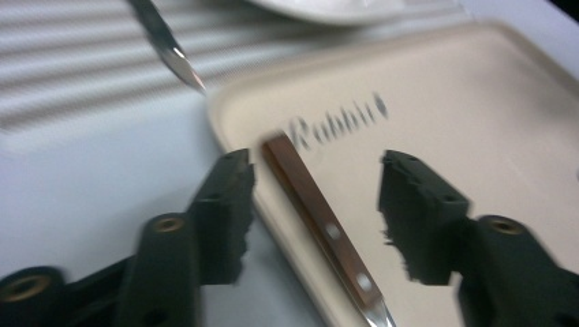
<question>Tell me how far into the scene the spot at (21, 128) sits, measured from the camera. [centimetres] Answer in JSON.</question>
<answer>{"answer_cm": 14.0}</answer>
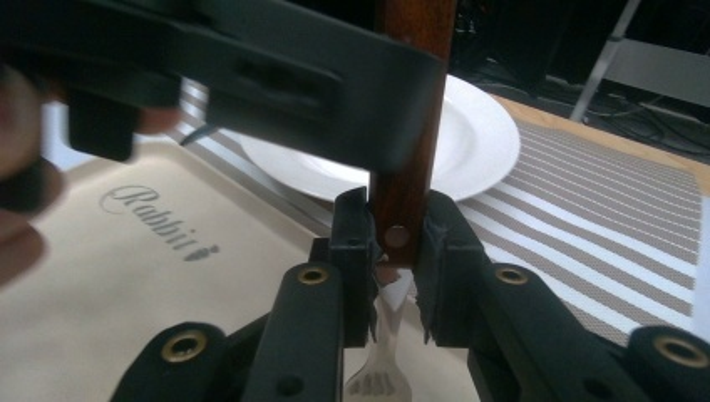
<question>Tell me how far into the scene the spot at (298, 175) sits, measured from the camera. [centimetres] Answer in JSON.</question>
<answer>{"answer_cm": 23.6}</answer>
